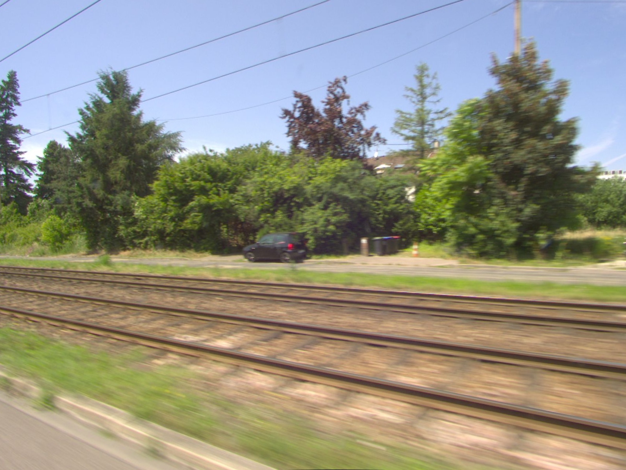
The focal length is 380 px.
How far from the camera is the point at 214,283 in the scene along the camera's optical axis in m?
12.0

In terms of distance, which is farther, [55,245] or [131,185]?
[55,245]

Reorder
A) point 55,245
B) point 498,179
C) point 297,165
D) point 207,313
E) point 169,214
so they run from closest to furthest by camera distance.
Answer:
point 207,313 → point 498,179 → point 297,165 → point 169,214 → point 55,245

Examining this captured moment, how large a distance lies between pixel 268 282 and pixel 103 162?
27148mm

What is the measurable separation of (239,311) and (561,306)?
6068mm

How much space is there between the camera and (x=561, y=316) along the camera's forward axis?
6.41 metres

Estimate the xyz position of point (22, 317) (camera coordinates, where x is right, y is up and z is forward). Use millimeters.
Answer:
(-5494, -1505, 7596)

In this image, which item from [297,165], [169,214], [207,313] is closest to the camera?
[207,313]

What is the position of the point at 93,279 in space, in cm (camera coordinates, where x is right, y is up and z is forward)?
(-735, -143, 1332)

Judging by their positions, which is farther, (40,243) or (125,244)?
(40,243)

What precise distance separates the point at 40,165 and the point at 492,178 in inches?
3080

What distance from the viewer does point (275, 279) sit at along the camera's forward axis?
1192 cm

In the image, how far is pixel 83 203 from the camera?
30.9 m

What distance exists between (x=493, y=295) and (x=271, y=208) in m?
16.6

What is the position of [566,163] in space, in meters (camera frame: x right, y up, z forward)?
(9.29, 2.53, 13.59)

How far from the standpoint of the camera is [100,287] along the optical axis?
1141cm

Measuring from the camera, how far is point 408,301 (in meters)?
8.17

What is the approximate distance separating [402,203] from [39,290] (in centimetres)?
2101

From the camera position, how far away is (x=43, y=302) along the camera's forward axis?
953 centimetres

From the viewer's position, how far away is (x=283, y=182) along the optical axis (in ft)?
72.8

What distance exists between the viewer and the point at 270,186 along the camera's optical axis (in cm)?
2333

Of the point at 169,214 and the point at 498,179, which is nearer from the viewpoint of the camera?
the point at 498,179

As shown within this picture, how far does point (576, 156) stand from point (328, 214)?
1131 centimetres
